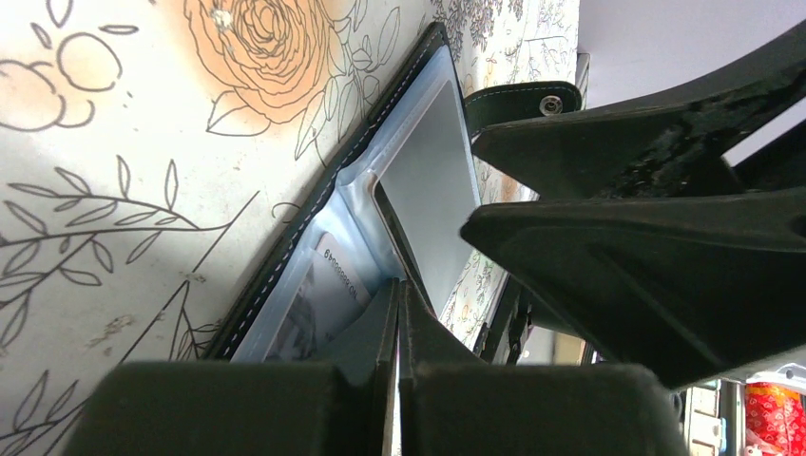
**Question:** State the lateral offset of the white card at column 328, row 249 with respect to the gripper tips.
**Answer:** 0.018 m to the left

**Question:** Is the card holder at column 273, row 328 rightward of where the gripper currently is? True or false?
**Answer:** False

